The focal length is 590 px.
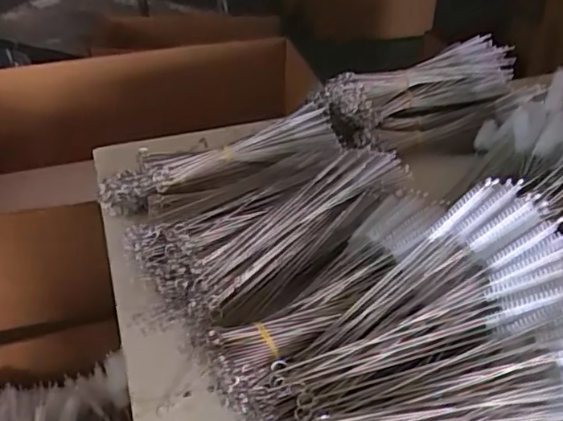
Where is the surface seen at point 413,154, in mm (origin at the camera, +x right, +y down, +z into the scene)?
(138, -59, 617)

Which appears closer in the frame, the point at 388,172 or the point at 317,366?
the point at 317,366

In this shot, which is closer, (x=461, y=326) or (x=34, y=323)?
(x=461, y=326)

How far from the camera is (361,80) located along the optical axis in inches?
24.07

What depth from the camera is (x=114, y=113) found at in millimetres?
1111

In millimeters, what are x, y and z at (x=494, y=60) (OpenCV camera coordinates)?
(237, -167, 655)

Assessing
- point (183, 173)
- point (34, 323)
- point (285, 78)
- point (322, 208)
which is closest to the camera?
point (322, 208)

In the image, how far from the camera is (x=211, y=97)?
113.9 cm

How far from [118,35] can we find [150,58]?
1.014m

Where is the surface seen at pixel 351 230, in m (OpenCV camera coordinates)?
(0.057, 0.017, 0.474)

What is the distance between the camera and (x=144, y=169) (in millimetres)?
556

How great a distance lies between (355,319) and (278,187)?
0.169 m

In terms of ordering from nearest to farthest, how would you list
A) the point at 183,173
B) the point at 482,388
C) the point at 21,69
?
the point at 482,388 < the point at 183,173 < the point at 21,69

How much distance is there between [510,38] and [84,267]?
1.008m

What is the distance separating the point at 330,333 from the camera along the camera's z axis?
0.396 meters

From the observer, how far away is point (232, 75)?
43.35 inches

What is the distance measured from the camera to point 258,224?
48.3 cm

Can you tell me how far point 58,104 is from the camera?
3.492 feet

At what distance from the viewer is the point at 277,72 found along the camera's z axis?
3.617ft

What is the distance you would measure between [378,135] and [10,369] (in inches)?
23.05

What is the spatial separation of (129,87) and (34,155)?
0.746ft

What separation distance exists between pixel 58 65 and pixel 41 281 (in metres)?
0.409

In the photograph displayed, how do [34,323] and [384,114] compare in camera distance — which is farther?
[34,323]
